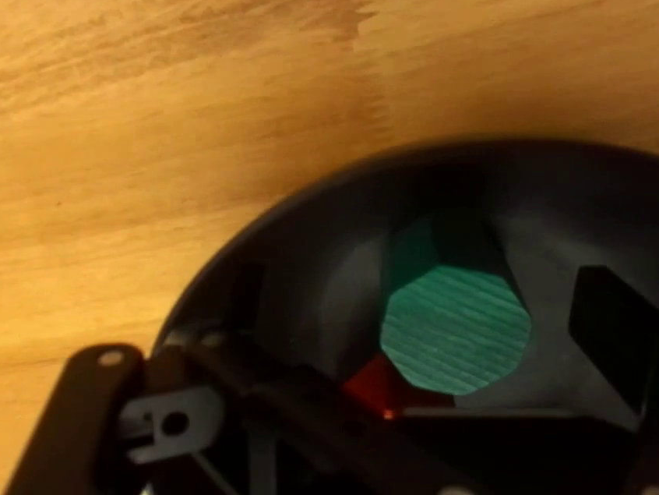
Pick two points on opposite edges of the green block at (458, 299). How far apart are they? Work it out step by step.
Physical size ~ 3.7 cm
Edge pixels: (379, 333), (512, 276)
Apparent size = sqrt((512 - 379)**2 + (333 - 276)**2) = 145 px
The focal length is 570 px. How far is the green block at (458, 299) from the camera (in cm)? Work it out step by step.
Distance = focal length * physical size / apparent size = 570 * 3.7 / 145 = 14.5 cm
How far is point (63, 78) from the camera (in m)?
0.173
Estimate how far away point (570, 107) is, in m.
0.163
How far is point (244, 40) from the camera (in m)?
0.164
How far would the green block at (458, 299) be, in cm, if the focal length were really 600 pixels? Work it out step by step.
Distance = focal length * physical size / apparent size = 600 * 3.7 / 145 = 15.3 cm
